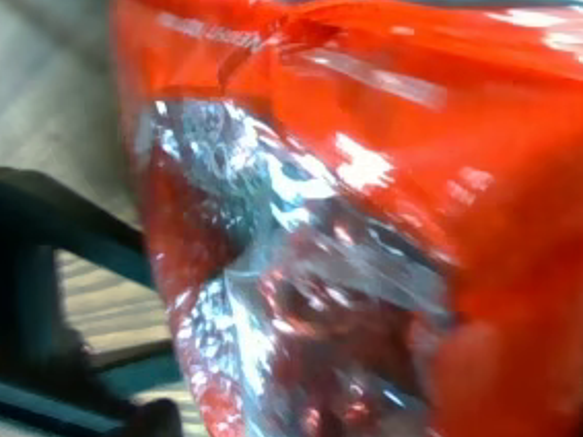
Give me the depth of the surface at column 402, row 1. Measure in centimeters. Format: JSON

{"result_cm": 9.0}

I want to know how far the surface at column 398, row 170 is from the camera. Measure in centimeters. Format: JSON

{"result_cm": 8.7}

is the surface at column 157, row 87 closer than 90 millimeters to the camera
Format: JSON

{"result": false}

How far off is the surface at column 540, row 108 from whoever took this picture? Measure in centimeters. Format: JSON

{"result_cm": 8.2}

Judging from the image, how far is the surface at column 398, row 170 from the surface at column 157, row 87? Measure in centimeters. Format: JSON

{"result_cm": 5.4}

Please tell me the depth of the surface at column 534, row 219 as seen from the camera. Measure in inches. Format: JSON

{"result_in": 3.3}

